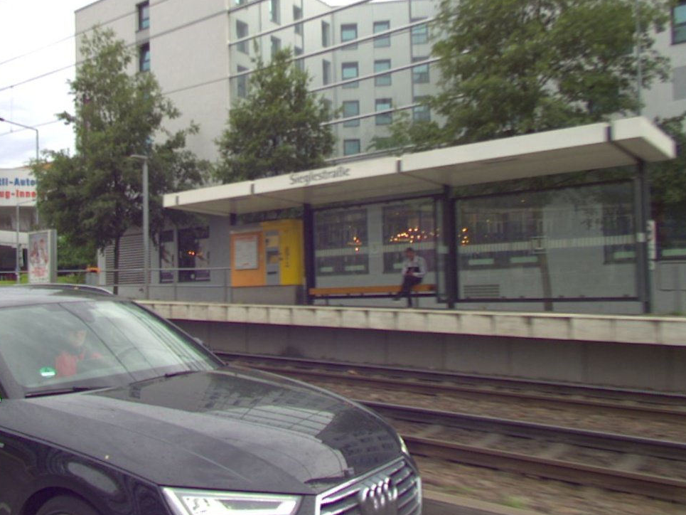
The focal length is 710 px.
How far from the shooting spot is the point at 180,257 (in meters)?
47.2

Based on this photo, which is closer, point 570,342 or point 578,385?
point 578,385

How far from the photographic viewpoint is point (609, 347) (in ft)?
40.5

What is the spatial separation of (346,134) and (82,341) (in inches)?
1958

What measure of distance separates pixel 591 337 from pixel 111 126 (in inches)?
1378

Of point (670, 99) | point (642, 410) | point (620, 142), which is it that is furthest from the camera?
point (670, 99)

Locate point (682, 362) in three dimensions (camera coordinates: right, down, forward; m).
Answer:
(4.99, 1.54, 11.87)

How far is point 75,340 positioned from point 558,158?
10348 millimetres

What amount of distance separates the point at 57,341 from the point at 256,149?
27.8 m

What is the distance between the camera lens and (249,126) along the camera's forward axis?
3313 centimetres

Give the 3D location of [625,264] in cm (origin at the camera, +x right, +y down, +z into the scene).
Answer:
(1188, 28, 3355)

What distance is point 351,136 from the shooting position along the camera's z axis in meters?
53.7

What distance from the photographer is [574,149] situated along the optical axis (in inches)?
495

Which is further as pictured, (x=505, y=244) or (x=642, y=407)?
(x=505, y=244)

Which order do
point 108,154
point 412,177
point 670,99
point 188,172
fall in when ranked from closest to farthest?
1. point 412,177
2. point 670,99
3. point 108,154
4. point 188,172

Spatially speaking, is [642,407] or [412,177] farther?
[412,177]

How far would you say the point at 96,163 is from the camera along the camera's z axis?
35.1 m

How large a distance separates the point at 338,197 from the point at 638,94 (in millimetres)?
15917

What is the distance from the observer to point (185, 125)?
145 feet

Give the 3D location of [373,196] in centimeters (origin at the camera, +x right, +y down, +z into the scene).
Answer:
(63, -135, 1659)

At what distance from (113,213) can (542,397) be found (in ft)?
98.2

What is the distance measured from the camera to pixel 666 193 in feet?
84.5

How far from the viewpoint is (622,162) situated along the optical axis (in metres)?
13.9
